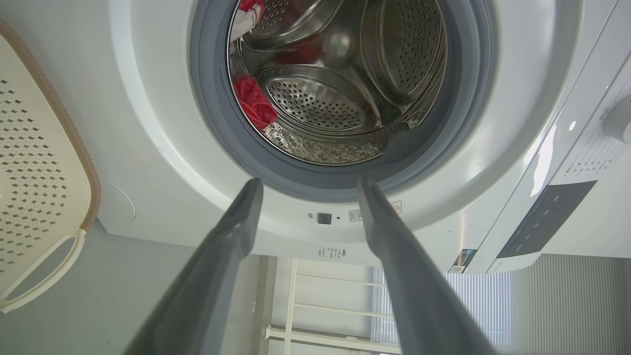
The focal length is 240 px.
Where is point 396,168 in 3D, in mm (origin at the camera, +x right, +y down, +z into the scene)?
(118, -2, 352)

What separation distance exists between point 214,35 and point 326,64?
49.6cm

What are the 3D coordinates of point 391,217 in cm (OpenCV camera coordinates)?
(2.6, 1.6, 8.3)

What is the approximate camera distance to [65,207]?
0.337 metres

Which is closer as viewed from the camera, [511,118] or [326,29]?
[511,118]

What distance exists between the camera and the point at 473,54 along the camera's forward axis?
24.1 cm

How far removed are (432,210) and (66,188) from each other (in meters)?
0.532

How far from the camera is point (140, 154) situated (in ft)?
1.146

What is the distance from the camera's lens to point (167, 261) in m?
0.698

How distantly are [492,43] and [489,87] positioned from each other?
0.044 meters

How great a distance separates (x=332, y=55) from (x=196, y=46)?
495 millimetres

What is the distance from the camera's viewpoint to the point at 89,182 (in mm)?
338

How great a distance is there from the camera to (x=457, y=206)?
335mm

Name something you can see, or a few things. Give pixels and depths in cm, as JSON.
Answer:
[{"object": "red clothes", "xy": [253, 101], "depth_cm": 46.2}]

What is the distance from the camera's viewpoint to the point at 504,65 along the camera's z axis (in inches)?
9.58

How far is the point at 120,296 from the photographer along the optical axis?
21.81 inches

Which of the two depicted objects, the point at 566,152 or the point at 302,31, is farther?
the point at 302,31
